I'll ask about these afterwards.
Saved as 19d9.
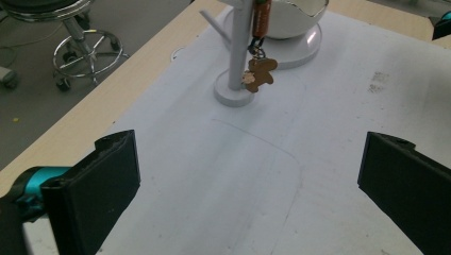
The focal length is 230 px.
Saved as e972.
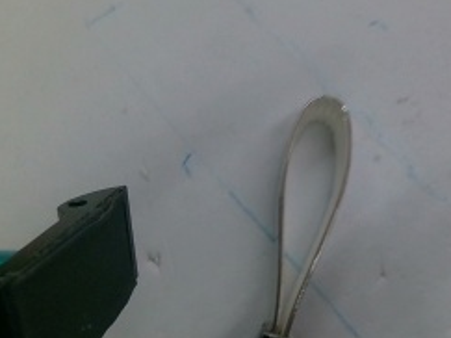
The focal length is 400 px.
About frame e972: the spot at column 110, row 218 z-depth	88 mm.
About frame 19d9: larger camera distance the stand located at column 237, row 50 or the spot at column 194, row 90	The spot at column 194, row 90.
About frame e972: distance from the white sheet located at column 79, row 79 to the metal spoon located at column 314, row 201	95 mm.
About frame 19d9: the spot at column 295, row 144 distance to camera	290 mm.
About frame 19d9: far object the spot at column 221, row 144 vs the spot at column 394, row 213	The spot at column 221, row 144.
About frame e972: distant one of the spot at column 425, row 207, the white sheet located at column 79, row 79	The white sheet located at column 79, row 79.
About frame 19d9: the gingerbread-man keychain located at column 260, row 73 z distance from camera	283 mm.
